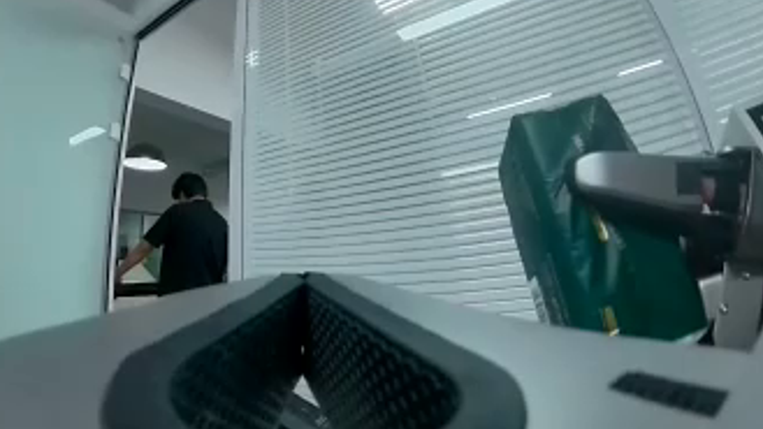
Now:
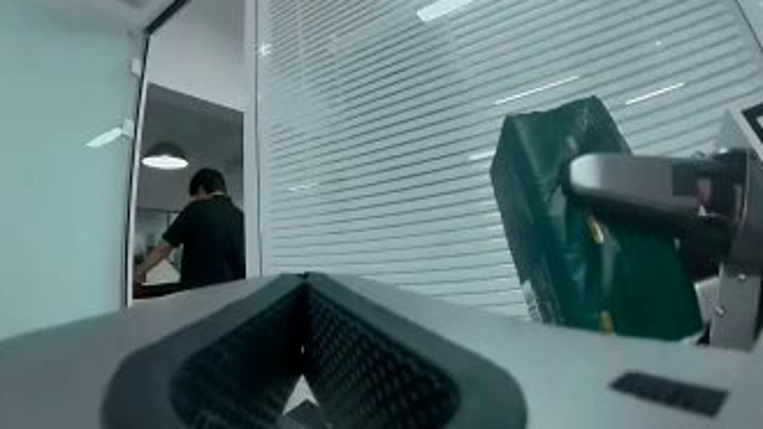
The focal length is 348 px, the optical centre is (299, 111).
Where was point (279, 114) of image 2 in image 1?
[264, 124]
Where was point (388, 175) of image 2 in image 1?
[365, 186]
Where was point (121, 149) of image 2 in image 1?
[107, 151]
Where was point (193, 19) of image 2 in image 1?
[184, 29]
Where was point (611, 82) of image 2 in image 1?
hidden
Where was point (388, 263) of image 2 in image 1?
[361, 263]
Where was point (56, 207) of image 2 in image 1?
[45, 206]
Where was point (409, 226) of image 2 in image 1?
[381, 230]
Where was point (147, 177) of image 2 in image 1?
[130, 179]
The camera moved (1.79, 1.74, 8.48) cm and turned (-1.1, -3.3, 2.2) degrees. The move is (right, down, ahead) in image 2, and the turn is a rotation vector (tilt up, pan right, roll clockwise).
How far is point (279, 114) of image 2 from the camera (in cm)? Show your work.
Same point in image 1: (264, 124)
Lens distortion: small
With the camera's turn undone = (264, 124) rotated by (1.1, 3.3, -2.2) degrees = (285, 118)
Shift in x = 285 - 279 = 6 px, too small to triangulate
Depth ≈ 96.2 cm
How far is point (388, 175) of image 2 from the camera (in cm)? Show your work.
Same point in image 1: (365, 186)
Lens distortion: small
With the camera's turn undone = (365, 186) rotated by (1.1, 3.3, -2.2) degrees = (388, 177)
Shift in y = 177 - 175 = 2 px, too small to triangulate
Depth ≈ 71.3 cm
